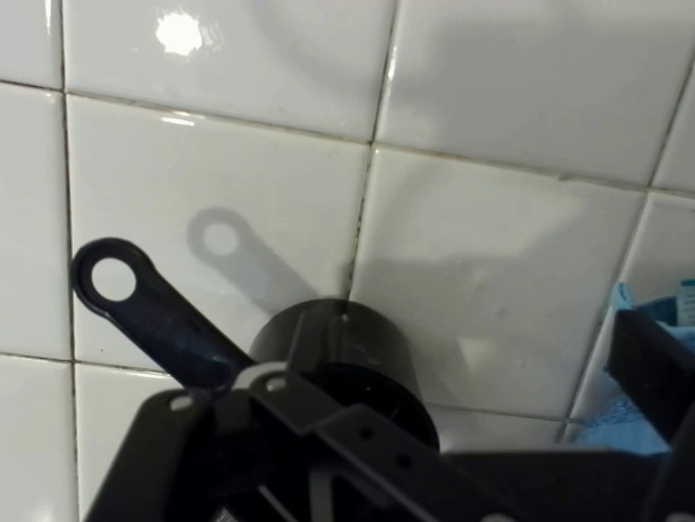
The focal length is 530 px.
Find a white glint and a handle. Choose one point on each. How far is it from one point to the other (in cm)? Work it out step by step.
White glint: at (180, 34), depth ≈ 18.2 cm
Handle: at (171, 327), depth ≈ 16.9 cm
Gap across the image ≈ 9.9 cm
Depth gap = 18.2 − 16.9 = 1.3 cm
Straight-line distance = √(gap across the image² + depth gap²) = √(9.9² + 1.3²) = 10.0 cm
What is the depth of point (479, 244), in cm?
21.4
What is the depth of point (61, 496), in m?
0.252
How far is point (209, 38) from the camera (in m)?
0.183
